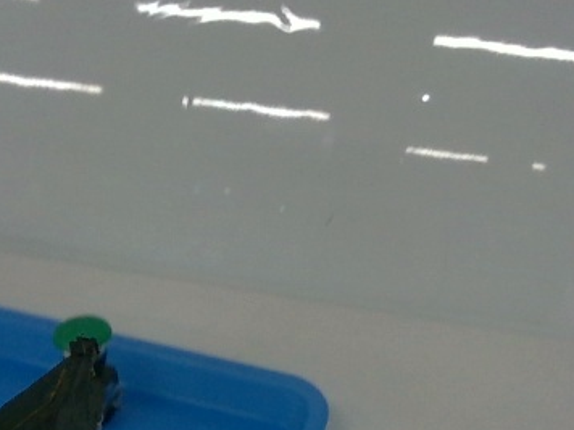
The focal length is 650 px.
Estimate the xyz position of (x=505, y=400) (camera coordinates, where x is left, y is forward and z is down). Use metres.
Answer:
(-0.175, 0.511, 0.149)

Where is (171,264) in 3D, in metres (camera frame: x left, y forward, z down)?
(0.116, 0.661, 0.052)

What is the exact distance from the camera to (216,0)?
2.026 feet

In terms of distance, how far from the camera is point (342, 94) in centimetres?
61.2

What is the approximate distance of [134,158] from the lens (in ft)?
2.14

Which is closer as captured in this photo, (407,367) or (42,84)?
(407,367)

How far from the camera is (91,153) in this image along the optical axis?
65.9cm

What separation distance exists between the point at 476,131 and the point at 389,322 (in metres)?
0.20

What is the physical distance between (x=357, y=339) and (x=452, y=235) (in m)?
0.14

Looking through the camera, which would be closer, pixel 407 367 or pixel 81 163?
pixel 407 367

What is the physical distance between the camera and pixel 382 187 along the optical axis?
2.024ft

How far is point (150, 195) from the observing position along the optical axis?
65.4 cm

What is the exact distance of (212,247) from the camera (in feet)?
2.14

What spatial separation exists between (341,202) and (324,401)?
0.23 metres

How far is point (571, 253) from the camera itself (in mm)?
600

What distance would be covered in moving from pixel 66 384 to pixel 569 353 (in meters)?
0.57

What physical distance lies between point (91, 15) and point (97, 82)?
0.211 ft

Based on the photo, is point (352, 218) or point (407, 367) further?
point (352, 218)

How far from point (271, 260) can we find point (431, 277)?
15.6 centimetres

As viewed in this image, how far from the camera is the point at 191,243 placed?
0.66m

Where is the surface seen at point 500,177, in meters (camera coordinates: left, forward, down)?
(-0.198, 0.600, -0.033)
